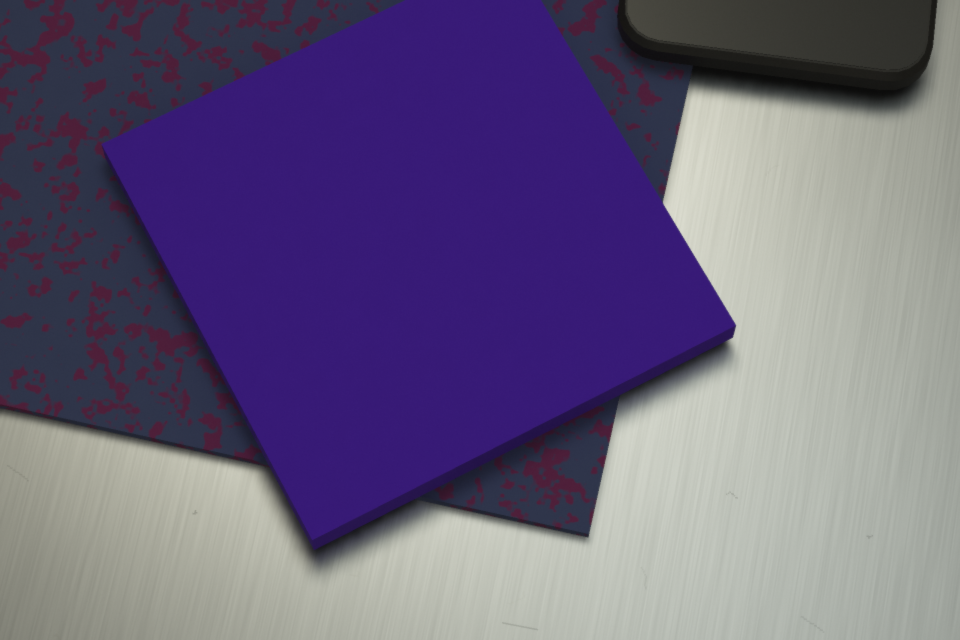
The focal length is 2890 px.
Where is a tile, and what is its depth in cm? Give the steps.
Pixel: (414, 251)
Edges: (206, 347), (622, 136)
Apparent size = sqrt((622 - 206)**2 + (347 - 136)**2) = 466 px
Real size ~ 10.5 cm
Distance = focal length * real size / apparent size = 2890 * 10.5 / 466 = 65.1 cm
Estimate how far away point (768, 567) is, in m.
0.63
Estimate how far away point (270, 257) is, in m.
0.64
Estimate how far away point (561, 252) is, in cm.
64.2
